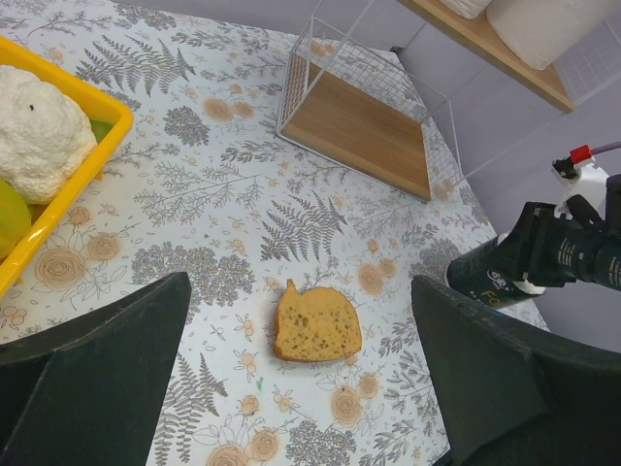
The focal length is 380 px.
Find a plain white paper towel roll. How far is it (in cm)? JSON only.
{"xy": [538, 29], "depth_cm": 43.2}
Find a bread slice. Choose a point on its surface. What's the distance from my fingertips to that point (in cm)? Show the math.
Where the fingertips would meet: at (299, 282), depth ~ 14.9 cm
Bread slice: at (317, 327), depth ~ 42.3 cm
Ahead = object depth - fingertip depth = 42.3 - 14.9 = 27.4 cm
Right of the fingertips ~ 1.8 cm
Down from the fingertips ~ 8.3 cm
Straight-line distance = sqrt(ahead**2 + right**2 + down**2) = sqrt(27.4**2 + 1.8**2 + 8.3**2) = 28.7 cm
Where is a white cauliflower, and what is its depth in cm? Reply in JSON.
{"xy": [46, 135], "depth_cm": 30.3}
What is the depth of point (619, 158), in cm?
61.3
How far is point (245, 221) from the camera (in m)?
0.465
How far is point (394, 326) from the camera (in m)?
0.513
